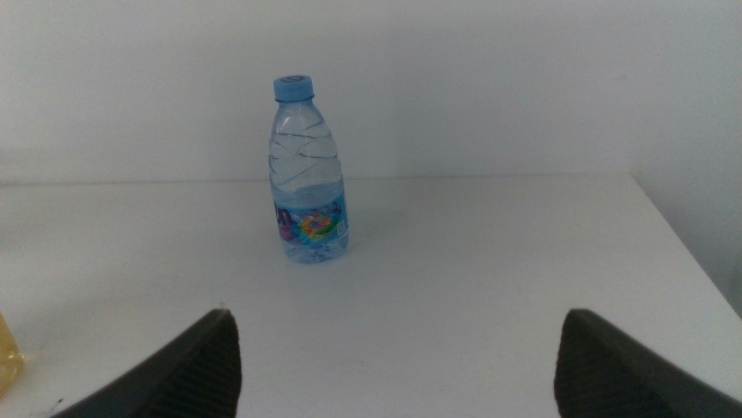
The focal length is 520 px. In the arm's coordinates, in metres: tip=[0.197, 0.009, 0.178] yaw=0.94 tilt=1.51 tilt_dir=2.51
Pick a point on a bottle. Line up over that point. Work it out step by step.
Bottle: at (307, 187)
Where the gripper would land: below the image
Gap right in the image ≈ -0.065 m
Gap up in the image ≈ 0.325 m
Image right, in the arm's axes = (cos(yaw), sin(yaw)) = (cos(0.94), sin(0.94)) = (0.590, 0.808)
Image up, in the arm's axes = (-sin(yaw), cos(yaw)) = (-0.808, 0.590)
Move = gap right × image right + gap up × image up = -0.065 × (0.590, 0.808) + 0.325 × (-0.808, 0.590) = (-0.301, 0.139) m
New position = tip + move = (0.197, 0.009) + (-0.301, 0.139) = (-0.104, 0.148) m
Distance to move = √((-0.301)² + 0.139²) = 0.332 m
Lined up to begin with (within 0.02 m)? 0.332 ≥ 0.02, so no
